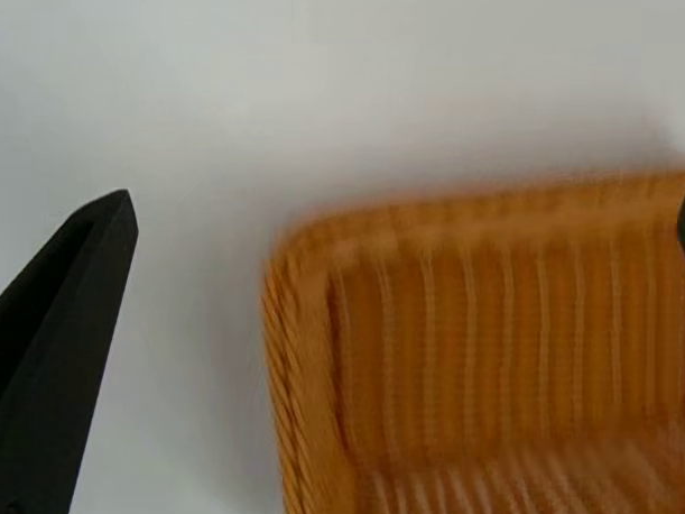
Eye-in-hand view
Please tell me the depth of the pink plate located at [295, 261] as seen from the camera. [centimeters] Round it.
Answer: Not visible.
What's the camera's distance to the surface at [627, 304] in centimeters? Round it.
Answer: 44 cm.
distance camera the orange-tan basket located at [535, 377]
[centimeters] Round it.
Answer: 43 cm.
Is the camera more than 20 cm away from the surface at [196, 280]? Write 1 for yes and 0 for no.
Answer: 1
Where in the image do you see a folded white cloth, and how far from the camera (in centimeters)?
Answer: Not in frame.
